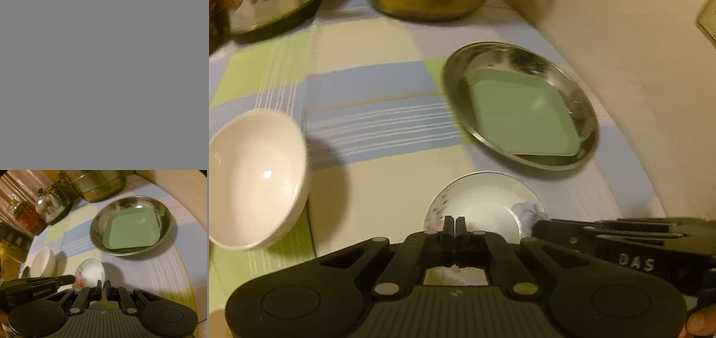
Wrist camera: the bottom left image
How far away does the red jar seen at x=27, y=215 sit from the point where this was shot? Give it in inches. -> 16.9
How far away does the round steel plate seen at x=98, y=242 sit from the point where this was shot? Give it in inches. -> 9.2
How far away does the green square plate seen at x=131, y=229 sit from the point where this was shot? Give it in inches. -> 9.1
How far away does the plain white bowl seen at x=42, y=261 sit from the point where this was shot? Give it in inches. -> 12.7
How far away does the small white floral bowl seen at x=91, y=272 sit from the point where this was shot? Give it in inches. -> 7.2
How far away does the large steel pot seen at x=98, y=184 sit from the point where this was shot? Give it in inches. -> 11.8
